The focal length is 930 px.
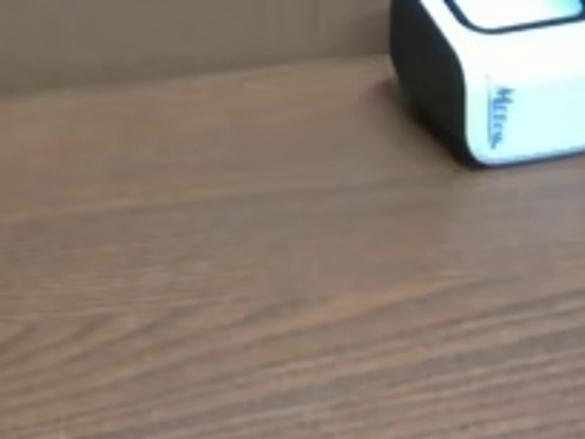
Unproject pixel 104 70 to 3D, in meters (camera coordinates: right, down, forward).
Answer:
(-0.129, -0.103, 0.631)

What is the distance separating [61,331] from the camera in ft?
1.281

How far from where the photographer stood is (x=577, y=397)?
1.219ft

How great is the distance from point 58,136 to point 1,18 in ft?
0.360

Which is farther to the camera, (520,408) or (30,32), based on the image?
(30,32)

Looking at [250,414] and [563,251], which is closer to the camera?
[250,414]

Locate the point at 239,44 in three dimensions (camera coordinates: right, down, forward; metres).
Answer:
(-0.038, -0.119, 0.643)

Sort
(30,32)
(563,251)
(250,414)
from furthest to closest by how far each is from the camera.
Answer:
(30,32), (563,251), (250,414)

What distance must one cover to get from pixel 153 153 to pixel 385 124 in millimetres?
134

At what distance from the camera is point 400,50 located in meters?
0.563

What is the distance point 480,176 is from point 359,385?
17.9 centimetres

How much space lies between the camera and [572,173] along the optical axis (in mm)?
517

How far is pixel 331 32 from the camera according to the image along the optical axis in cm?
65.2

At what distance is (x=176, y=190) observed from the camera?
497mm

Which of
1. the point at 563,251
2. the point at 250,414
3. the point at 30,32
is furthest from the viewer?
the point at 30,32

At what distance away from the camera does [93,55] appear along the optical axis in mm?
625

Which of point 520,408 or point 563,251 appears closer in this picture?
point 520,408

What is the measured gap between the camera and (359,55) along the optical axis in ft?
2.136

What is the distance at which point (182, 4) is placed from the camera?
619 millimetres

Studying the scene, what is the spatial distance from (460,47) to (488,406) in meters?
0.203

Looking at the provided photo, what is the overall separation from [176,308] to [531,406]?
0.143m

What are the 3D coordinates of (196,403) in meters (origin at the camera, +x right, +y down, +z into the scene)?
(-0.037, 0.070, 0.358)

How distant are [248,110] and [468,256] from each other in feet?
0.616
